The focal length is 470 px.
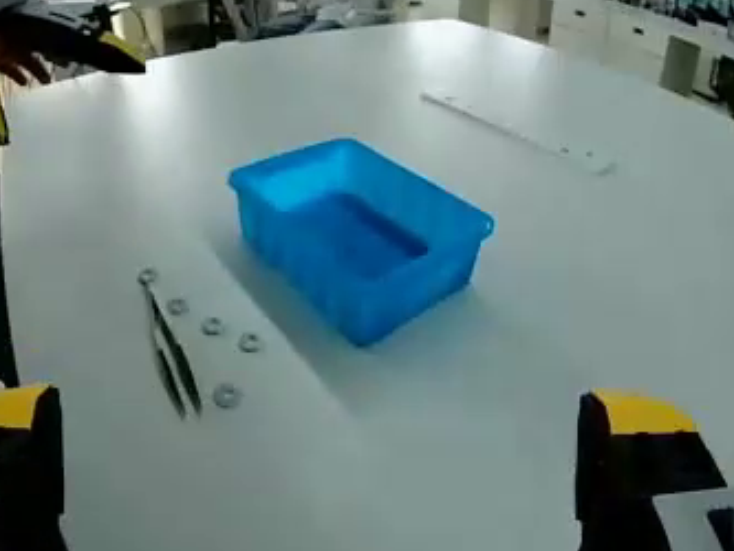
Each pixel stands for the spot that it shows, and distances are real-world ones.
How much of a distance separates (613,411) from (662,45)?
8.634 ft

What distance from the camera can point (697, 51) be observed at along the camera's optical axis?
7.303ft

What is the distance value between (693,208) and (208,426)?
526 millimetres

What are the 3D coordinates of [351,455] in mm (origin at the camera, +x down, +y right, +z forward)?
(94, -6, 231)

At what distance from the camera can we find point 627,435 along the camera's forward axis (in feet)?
0.287

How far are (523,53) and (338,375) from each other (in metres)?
0.939

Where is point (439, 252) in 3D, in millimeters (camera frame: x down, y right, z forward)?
(-13, 44, 277)

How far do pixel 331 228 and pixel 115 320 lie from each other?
18.4 cm

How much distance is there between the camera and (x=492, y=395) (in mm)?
263

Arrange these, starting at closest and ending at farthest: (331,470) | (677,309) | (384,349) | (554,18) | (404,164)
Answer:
(331,470) < (384,349) < (677,309) < (404,164) < (554,18)

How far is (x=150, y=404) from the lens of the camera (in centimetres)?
23.9

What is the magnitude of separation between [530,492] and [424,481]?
0.184 feet

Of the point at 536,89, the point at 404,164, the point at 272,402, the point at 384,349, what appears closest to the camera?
the point at 272,402

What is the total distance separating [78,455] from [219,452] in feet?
0.259

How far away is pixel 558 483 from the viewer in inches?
8.56

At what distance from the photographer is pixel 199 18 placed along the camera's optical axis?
2.283 m

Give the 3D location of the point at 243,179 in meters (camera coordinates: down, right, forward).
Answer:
(-0.071, -0.092, 0.335)

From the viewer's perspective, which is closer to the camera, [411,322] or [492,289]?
[411,322]

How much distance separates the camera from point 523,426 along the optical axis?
0.247 metres

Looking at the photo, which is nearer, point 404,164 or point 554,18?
point 404,164

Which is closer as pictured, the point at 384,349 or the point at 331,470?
the point at 331,470

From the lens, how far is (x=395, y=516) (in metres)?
0.205

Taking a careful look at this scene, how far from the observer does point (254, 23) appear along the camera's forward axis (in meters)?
2.266
